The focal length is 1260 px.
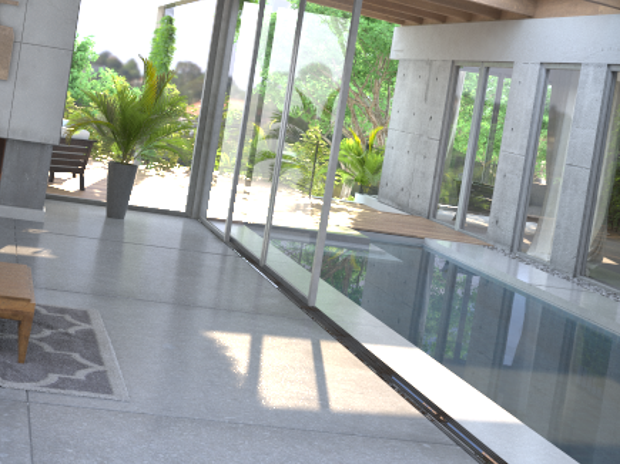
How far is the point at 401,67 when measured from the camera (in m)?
21.7

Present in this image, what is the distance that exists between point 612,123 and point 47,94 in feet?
20.9

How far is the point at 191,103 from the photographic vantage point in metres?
14.6

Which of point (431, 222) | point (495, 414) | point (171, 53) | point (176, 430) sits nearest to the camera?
point (176, 430)

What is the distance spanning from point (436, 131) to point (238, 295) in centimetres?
1029

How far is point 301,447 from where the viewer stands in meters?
5.96

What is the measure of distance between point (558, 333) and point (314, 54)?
315cm

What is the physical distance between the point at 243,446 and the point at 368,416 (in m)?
1.13

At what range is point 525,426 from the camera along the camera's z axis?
7151mm

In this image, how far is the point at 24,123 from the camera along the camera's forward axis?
1212 cm

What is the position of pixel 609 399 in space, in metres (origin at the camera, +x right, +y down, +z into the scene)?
(1.96, 1.09, 8.59)

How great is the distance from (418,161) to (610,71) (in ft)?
20.0

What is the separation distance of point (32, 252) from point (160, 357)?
3.39 metres

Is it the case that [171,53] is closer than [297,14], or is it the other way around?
[297,14]

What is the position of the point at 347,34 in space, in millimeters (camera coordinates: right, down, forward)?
(290, -1539, 9806)

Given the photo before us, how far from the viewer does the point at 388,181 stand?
21.7 m

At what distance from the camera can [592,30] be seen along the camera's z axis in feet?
49.2

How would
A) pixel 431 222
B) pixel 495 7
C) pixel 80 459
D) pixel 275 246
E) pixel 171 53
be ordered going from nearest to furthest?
pixel 80 459 < pixel 275 246 < pixel 171 53 < pixel 495 7 < pixel 431 222

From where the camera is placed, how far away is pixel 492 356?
30.9ft

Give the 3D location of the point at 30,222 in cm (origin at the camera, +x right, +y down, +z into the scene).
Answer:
(-270, -9, 1212)

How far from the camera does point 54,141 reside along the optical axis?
1222 centimetres

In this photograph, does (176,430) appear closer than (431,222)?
Yes

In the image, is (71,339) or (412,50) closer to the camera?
(71,339)
